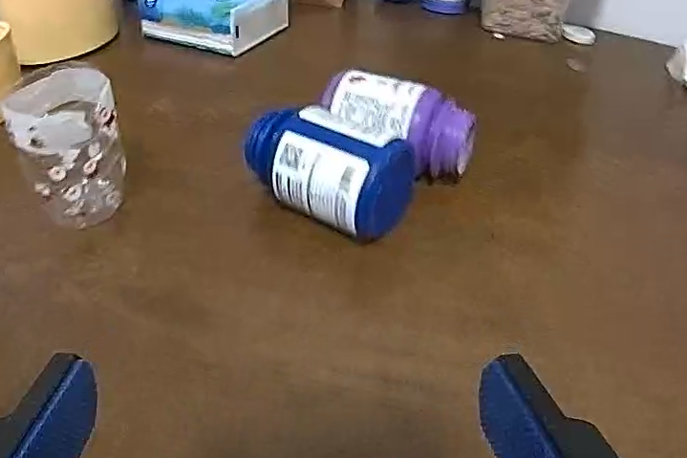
Q1. farther from camera: the blue bottle at column 346, row 179 or the purple bottle at column 383, row 106? Format: JSON
A1. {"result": "purple bottle"}

Q2. width of the blue bottle at column 346, row 179 (cm)? Format: JSON
A2. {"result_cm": 5.7}

Q3. What depth would a depth sensor at the camera report for the tissue box at column 213, row 15 (cm)? Format: JSON
A3. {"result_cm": 55.7}

Q4. What's your best estimate of how long the blue bottle at column 346, row 179 is (cm)? Format: JSON
A4. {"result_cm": 10.7}

